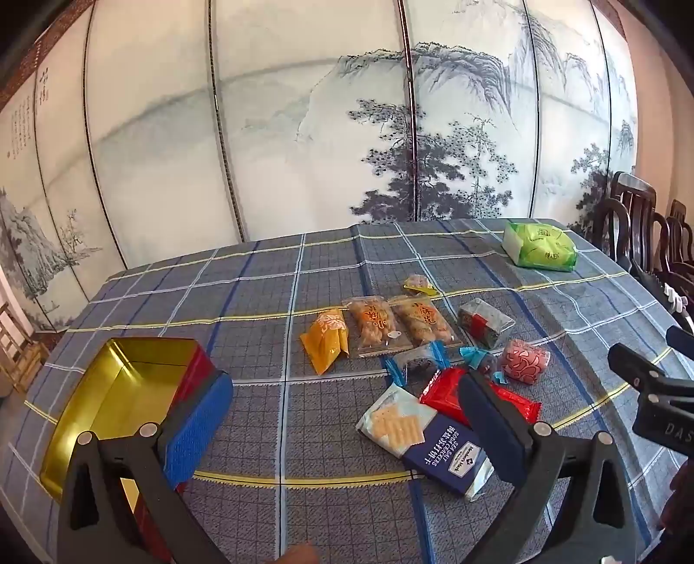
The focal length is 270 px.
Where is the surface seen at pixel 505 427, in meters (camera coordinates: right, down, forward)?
(0.050, 0.041, 0.064)

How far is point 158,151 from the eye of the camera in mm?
536

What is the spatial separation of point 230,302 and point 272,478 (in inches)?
10.94

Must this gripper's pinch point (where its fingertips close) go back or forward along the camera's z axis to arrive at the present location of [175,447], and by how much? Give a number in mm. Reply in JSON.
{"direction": "back", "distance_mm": 73}

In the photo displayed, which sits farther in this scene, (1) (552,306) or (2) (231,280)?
(2) (231,280)

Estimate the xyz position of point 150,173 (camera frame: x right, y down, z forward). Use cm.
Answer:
(-57.1, -35.5, 56.7)

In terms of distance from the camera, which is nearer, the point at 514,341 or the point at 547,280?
the point at 514,341

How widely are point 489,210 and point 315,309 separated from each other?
0.710 m

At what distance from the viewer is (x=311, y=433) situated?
212 millimetres

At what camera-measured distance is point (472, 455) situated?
0.161 meters

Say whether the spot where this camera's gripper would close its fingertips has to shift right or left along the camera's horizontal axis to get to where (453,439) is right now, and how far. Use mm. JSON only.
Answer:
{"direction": "right", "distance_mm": 86}

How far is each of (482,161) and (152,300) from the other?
915 millimetres

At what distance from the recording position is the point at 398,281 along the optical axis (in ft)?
1.297

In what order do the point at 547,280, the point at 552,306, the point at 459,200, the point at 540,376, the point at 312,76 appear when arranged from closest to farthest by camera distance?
the point at 540,376 < the point at 552,306 < the point at 547,280 < the point at 312,76 < the point at 459,200

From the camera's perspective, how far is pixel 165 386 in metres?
0.255

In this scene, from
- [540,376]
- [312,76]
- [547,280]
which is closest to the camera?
[540,376]

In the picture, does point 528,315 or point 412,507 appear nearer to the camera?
point 412,507

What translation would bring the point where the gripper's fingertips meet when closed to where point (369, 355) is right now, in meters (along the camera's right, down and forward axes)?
(0.026, 0.030, 0.146)

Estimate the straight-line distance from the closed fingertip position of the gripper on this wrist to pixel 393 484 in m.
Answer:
0.124

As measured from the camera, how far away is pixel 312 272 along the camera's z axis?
0.440 m

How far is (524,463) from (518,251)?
436mm

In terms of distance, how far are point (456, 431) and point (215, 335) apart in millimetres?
308

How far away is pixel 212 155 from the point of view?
57.9 centimetres

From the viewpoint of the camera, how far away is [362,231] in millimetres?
552

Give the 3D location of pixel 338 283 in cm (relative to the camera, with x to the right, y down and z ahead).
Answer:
(-1.1, -1.7, 40.4)

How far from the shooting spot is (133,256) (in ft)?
2.312

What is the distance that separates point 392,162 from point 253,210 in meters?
0.398
